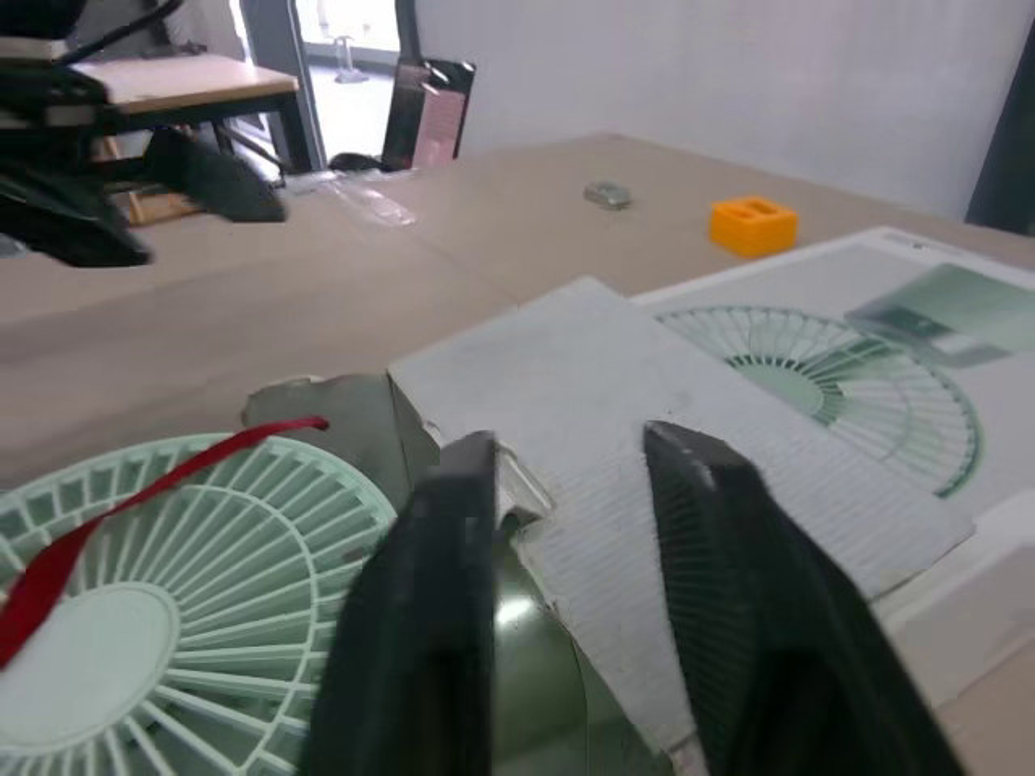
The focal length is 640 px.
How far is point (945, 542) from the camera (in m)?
0.140
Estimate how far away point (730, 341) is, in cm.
21.4
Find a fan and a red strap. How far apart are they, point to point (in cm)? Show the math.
Fan: at (849, 379), depth: about 19.3 cm
Red strap: at (41, 582), depth: about 14.5 cm
Difference across the image: about 21.7 cm
Depth difference = 19.3 - 14.5 = 4.8 cm
Distance = sqrt(difference across the image^2 + depth difference^2) = sqrt(21.7^2 + 4.8^2) = 22.2 cm
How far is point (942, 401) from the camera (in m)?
0.182
